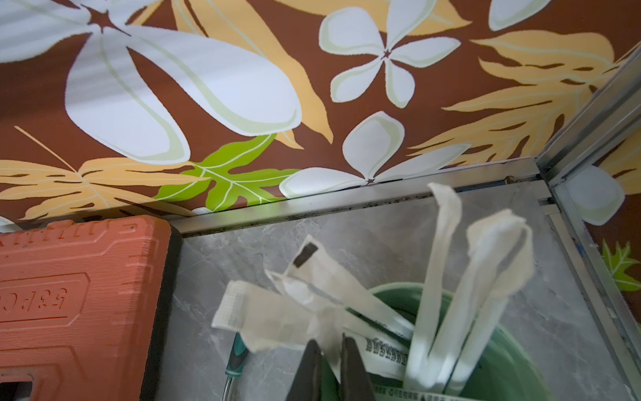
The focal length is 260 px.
Operator: Based on this photo, what's the distance between pixel column 151, row 105 and pixel column 479, row 162 (inches)?
Robot: roughly 13.8 in
Operator: Now determine: pixel column 319, row 399 or pixel column 576, row 182, which is farther from the camera?
Robot: Pixel column 576, row 182.
Operator: What is the depth value of pixel column 36, row 44 (inches)?
Robot: About 6.4 in.
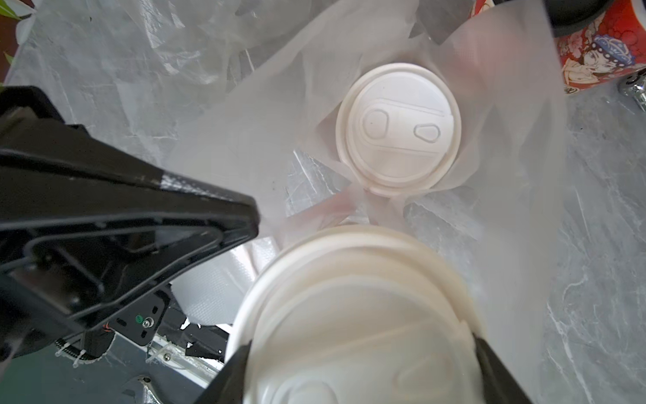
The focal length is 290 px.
Operator: Based on this photo, what's the distance between pixel column 590, row 322 and pixel column 97, row 51 (inches)?
Robot: roughly 29.0 in
Operator: Now determine: pixel column 179, row 39 or pixel column 590, row 322, which is farther from the camera?
Robot: Pixel column 179, row 39.
Operator: What is the depth value of pixel column 97, row 51 (inches)?
Robot: About 17.0 in.
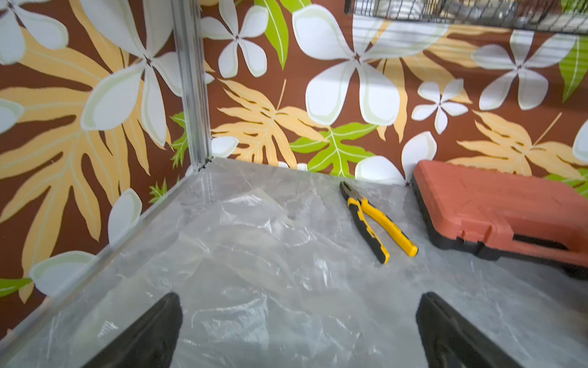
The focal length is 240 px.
Operator: Based on this photo, what's the distance between pixel column 108, row 55 and pixel column 253, row 137 (inches)?
Robot: roughly 11.1 in
Operator: Now determine: pixel column 108, row 55 or pixel column 422, row 330, which is farther from the camera?
Robot: Pixel column 108, row 55.
Operator: What is the depth value of pixel column 396, row 210 (inches)?
Robot: About 16.9 in.
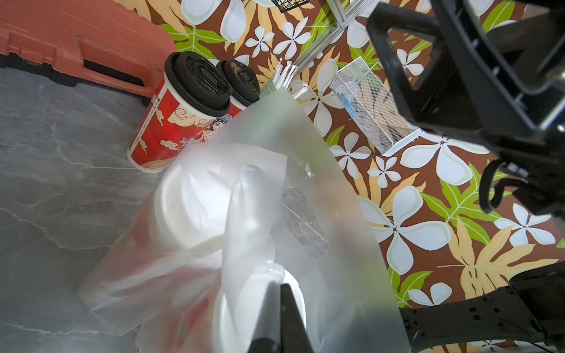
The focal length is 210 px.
Operator: Based on this photo, what's the distance between pixel column 120, row 17 and pixel column 122, row 35 (inches)?
Robot: roughly 2.0 in
Operator: Now determine: pixel column 249, row 18 or pixel column 123, row 324, which is farther from the camera?
Robot: Pixel column 249, row 18.
Operator: What is the depth value of pixel column 122, row 35 (inches)?
Robot: About 14.2 in.
